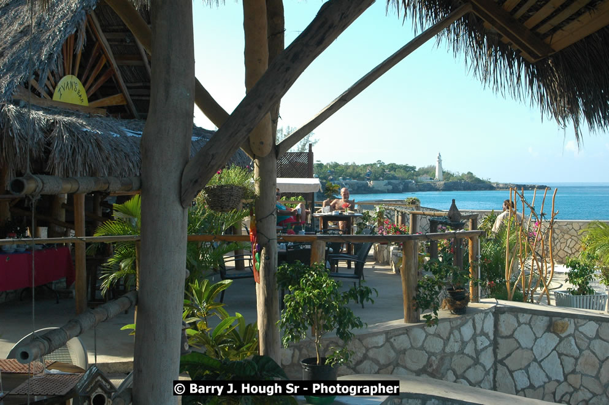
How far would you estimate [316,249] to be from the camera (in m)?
4.56

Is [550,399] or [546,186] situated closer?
[550,399]

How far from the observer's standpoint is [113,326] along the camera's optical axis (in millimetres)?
5070

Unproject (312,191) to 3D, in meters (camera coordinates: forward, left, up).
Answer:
(11.77, -0.18, 0.26)

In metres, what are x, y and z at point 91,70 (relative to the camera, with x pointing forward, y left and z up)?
(8.36, 3.50, 2.16)

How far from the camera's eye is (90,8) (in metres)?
6.51

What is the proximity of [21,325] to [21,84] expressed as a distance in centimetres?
274

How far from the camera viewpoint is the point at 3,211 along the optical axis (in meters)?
6.71

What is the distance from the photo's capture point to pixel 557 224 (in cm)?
1263

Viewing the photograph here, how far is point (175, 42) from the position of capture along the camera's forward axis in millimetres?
2189

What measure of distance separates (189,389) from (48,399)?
950mm

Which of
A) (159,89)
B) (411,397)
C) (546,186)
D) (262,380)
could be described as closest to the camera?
(159,89)

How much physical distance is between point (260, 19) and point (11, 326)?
410 centimetres

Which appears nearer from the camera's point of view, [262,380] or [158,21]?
[158,21]

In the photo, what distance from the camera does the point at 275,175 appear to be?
3.69 m

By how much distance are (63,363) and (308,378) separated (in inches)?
69.5

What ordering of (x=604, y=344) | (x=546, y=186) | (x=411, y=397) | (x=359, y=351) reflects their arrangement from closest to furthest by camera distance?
(x=411, y=397)
(x=359, y=351)
(x=604, y=344)
(x=546, y=186)

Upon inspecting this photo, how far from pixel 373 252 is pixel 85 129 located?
271 inches

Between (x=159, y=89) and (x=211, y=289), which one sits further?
(x=211, y=289)

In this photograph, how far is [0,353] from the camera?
425cm

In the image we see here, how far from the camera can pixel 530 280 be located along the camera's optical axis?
266 inches

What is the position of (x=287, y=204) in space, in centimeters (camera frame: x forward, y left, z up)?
(1225, 41, -4)

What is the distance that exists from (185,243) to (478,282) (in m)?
4.35
